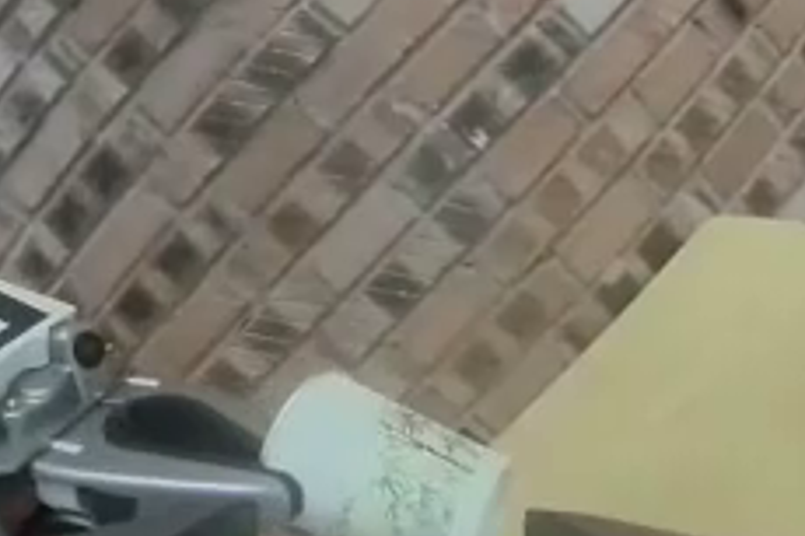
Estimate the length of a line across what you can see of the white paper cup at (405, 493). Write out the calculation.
True span ~ 9.3 cm
Edges: (275, 428), (488, 535)
Span in pixels = sqrt((488 - 275)**2 + (535 - 428)**2) = 238 px
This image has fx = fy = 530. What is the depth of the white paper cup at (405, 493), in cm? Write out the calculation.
Depth = focal length * true span / span in pixels = 530 * 9.3 / 238 = 20.7 cm
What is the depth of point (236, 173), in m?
0.516
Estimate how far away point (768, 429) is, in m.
0.288
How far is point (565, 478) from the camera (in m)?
0.419
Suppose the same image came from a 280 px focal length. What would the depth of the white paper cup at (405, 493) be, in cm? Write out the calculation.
Depth = focal length * true span / span in pixels = 280 * 9.3 / 238 = 10.9 cm
